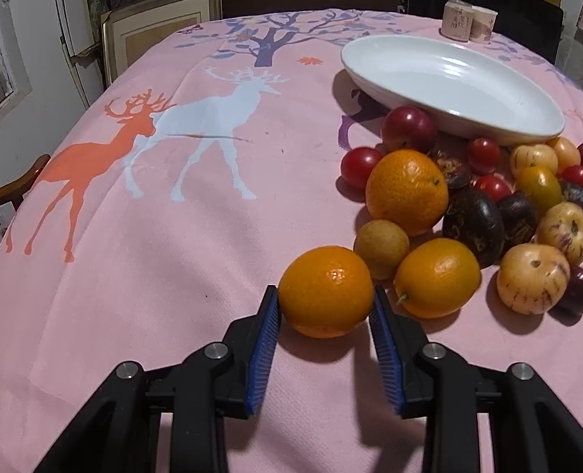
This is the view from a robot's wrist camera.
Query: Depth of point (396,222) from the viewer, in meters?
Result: 0.143
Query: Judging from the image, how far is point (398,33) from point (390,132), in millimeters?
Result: 433
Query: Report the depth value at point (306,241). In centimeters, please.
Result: 16.4
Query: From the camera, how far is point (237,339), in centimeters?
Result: 8.6
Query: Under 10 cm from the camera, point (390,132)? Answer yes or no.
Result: No
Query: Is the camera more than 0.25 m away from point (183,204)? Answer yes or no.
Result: No
